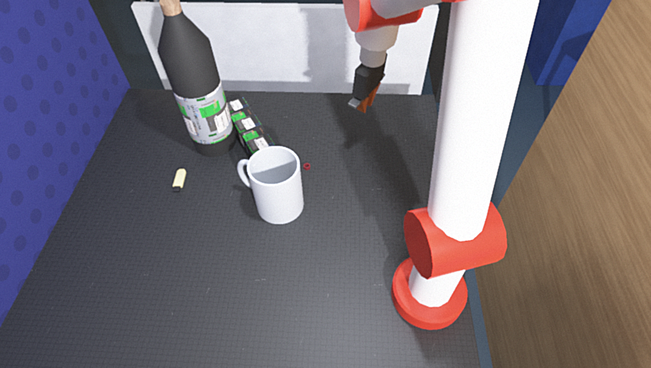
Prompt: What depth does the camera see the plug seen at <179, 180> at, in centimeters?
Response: 79.8

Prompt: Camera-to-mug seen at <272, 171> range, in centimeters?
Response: 75.5

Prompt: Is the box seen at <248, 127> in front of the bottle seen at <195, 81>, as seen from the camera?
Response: No

